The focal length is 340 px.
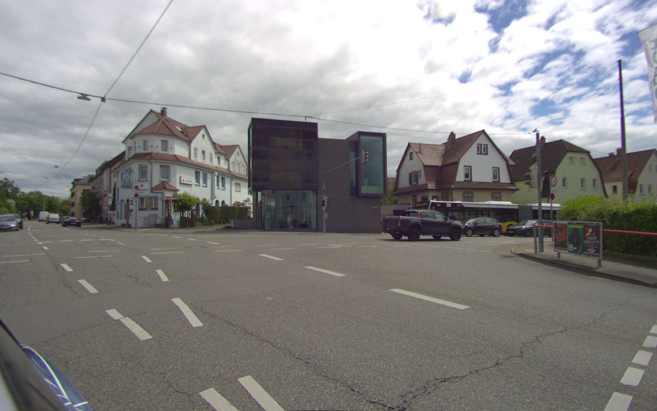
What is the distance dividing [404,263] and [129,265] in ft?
25.7

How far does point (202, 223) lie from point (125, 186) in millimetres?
9301

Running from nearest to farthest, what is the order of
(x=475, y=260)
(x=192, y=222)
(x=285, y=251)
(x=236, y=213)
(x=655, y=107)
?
(x=475, y=260), (x=285, y=251), (x=655, y=107), (x=192, y=222), (x=236, y=213)

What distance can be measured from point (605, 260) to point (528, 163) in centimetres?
4290

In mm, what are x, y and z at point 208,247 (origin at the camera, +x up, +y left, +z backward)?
(-1799, 4914, -14619)

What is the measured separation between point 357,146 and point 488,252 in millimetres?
20642

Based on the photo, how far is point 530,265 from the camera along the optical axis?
1027 cm

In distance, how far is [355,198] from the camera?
33186 mm

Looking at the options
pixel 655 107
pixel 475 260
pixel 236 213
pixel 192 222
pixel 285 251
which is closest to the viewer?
pixel 475 260

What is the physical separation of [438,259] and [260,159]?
21.5 meters

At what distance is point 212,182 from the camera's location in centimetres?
4620

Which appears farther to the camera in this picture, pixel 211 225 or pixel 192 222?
pixel 211 225

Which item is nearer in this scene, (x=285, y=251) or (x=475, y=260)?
(x=475, y=260)

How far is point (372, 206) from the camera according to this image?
33850 mm

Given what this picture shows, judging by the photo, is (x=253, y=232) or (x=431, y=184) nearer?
(x=253, y=232)

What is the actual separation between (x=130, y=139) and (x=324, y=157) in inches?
915

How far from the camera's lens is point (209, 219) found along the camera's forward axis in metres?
39.0

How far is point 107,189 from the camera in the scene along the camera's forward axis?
198ft

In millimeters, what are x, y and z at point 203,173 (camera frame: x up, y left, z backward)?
(3882, 15634, -44342)

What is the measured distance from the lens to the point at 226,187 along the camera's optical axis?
50259 mm

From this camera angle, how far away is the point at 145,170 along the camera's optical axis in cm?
3748

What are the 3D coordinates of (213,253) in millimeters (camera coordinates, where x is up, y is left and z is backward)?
(-1719, 3975, -12369)

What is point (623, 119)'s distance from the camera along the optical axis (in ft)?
69.4
